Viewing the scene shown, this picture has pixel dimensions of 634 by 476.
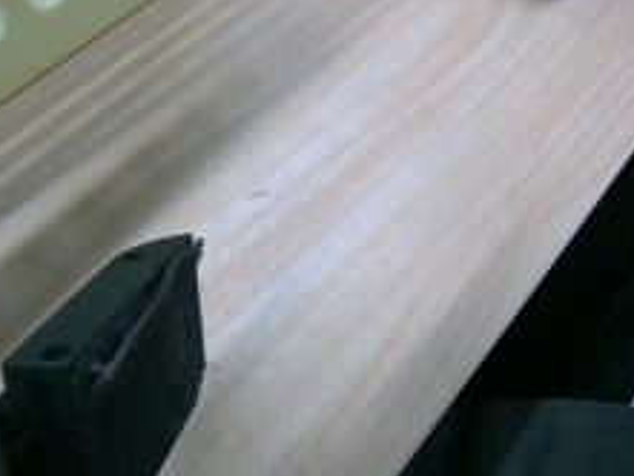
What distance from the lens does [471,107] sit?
0.500 ft

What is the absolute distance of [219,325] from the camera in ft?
0.402

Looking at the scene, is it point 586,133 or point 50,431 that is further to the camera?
point 586,133

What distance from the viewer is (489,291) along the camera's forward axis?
130 millimetres

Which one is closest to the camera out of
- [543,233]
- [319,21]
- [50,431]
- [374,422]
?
[50,431]

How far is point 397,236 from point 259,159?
0.035 m

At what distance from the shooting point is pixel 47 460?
0.217ft

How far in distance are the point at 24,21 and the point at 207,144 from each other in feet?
0.142

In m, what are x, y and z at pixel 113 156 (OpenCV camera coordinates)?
(-0.043, -0.018, 0.138)

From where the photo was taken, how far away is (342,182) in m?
0.140

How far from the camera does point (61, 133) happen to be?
0.140 metres

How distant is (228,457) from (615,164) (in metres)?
0.112

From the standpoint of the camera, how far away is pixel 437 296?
0.421 ft

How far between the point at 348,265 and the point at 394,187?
22mm

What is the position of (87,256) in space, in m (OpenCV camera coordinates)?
(-0.045, 0.004, 0.127)

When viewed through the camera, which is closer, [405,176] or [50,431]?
[50,431]

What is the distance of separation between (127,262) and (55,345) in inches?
0.84

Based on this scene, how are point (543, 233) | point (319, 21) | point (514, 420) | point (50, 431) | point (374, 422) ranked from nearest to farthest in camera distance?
point (50, 431) < point (374, 422) < point (543, 233) < point (319, 21) < point (514, 420)

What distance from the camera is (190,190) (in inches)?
5.34

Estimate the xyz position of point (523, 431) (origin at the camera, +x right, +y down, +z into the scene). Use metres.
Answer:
(0.067, 0.062, 0.196)

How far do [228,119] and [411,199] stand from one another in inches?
1.81

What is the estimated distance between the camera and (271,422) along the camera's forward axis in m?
0.115

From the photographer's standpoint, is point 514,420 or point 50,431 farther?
point 514,420
